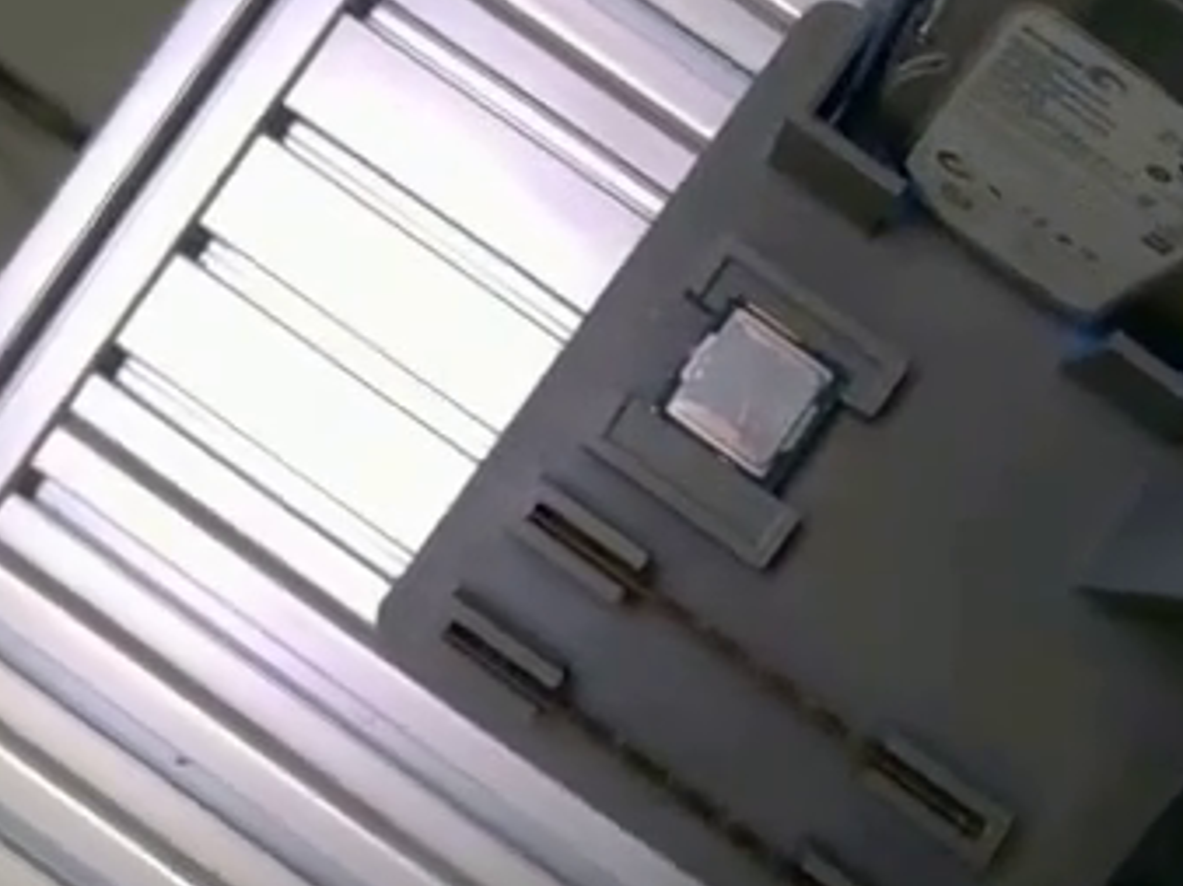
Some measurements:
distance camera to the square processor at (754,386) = 34.6 centimetres.
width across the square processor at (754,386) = 3.5 centimetres.
